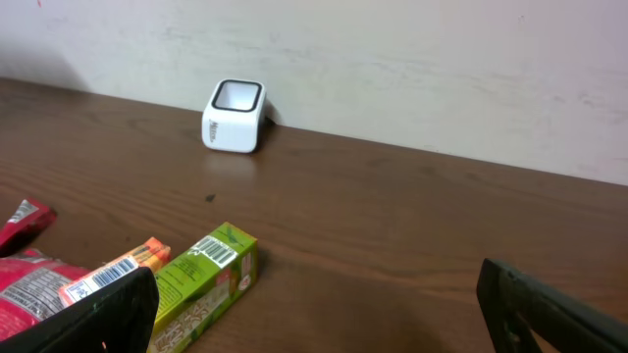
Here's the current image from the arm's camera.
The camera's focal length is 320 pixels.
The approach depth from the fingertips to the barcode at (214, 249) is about 5.1 in.
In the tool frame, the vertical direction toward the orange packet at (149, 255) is down.
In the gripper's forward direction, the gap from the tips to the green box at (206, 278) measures 4.0 in.
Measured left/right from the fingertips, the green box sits 3.0 in left.
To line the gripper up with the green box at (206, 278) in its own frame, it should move 3.0 in left and 3.5 in down.
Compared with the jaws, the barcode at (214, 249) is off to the left.
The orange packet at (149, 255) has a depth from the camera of 9.5 in.
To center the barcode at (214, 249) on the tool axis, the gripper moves 3.0 in left and 3.4 in down.
